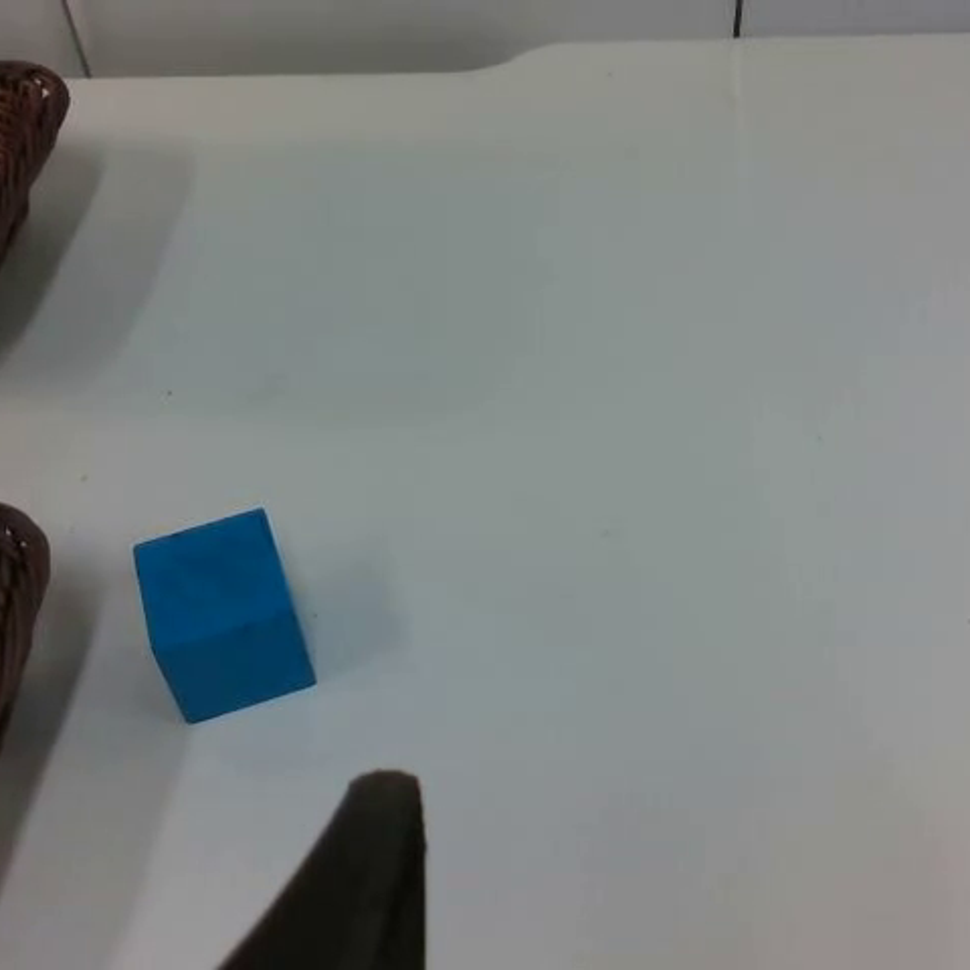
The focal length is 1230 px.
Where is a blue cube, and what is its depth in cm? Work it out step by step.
Location: (225, 611)
Edge pixels: (192, 529), (247, 706)
Size in the image = sqrt((247 - 192)^2 + (706 - 529)^2) = 185 px
Physical size: about 6.7 cm
Distance = focal length * physical size / size in the image = 1230 * 6.7 / 185 = 44.5 cm
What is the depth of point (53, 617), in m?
0.481
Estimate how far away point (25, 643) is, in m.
0.406
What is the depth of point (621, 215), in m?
0.620
